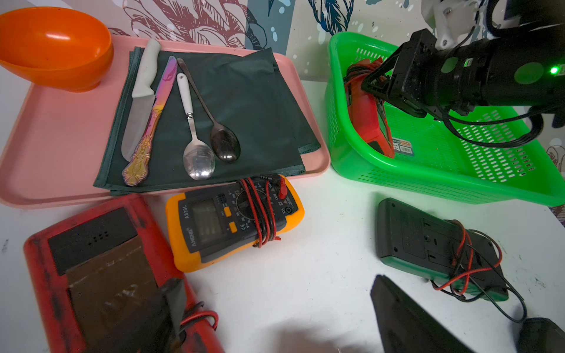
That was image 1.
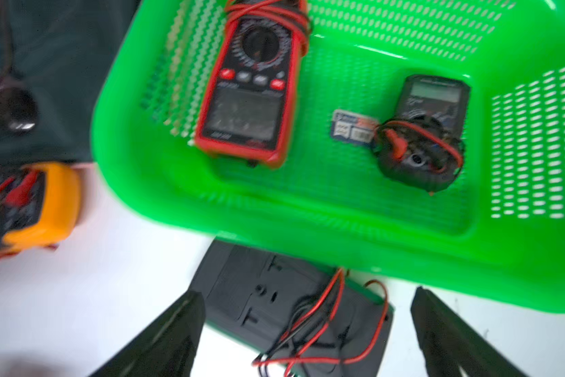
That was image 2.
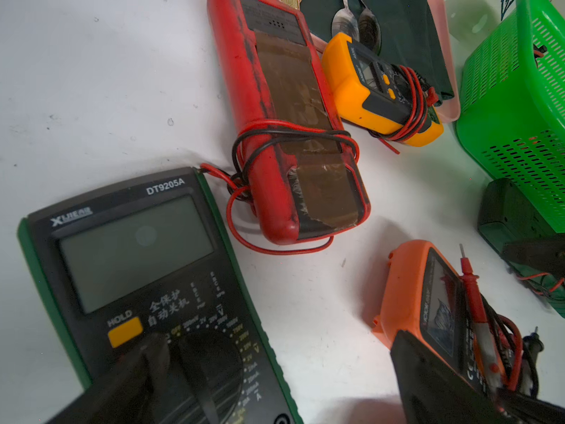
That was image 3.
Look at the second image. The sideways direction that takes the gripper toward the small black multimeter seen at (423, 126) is right.
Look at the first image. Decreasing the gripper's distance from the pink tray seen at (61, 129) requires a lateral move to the left.
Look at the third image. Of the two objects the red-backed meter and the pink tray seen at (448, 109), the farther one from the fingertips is the pink tray.
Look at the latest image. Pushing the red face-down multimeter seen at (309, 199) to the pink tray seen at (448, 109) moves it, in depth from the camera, farther
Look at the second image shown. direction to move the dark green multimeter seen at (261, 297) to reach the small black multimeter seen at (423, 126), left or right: right
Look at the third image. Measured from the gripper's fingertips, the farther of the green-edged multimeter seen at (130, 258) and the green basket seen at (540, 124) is the green basket.
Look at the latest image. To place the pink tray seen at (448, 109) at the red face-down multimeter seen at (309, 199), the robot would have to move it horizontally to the left in the image.
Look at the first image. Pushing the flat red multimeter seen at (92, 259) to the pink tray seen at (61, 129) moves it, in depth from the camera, farther
